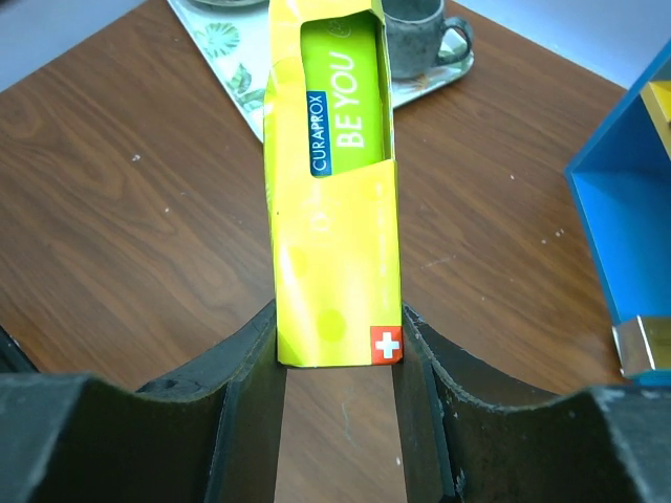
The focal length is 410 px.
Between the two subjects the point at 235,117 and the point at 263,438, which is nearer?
the point at 263,438

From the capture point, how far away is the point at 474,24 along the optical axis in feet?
1.92

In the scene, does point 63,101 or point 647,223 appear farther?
point 63,101

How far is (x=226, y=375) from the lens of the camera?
0.261ft

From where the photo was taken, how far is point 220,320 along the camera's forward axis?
40.9cm

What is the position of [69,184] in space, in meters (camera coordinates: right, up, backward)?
(-0.319, 0.085, -0.474)

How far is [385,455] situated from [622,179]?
394 millimetres

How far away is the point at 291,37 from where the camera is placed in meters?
0.14

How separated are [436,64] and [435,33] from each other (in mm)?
50

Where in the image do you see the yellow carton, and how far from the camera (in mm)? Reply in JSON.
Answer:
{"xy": [333, 241], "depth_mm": 125}

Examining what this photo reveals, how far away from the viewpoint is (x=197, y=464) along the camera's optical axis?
0.197ft

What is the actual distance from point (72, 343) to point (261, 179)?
0.26 metres

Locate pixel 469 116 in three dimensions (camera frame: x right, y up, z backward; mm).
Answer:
(157, 177, -514)

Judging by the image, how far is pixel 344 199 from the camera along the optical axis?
128mm

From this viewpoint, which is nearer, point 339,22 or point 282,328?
point 282,328

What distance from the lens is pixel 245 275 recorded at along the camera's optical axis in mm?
428

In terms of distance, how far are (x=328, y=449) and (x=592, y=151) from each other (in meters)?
0.40

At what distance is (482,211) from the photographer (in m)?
0.46

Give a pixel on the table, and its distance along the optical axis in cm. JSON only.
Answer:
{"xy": [126, 210], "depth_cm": 46.0}
